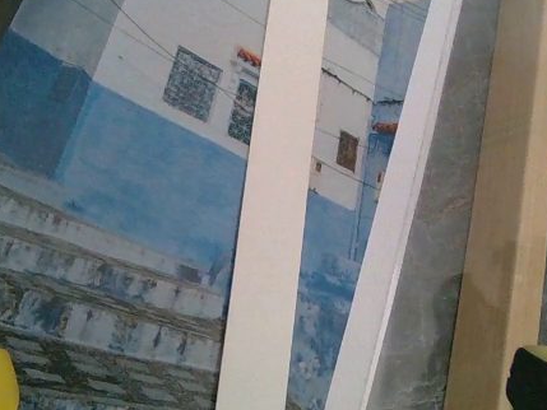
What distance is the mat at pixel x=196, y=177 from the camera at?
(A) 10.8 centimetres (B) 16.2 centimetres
(B)
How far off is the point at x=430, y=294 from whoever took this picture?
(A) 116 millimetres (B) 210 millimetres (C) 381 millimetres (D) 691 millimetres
(B)
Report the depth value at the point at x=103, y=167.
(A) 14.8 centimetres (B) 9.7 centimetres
(A)
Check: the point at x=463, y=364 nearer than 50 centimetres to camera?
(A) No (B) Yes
(B)
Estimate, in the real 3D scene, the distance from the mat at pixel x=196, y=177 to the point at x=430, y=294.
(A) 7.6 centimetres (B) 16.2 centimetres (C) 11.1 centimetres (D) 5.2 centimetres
(C)
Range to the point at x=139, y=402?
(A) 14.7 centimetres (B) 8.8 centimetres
(A)
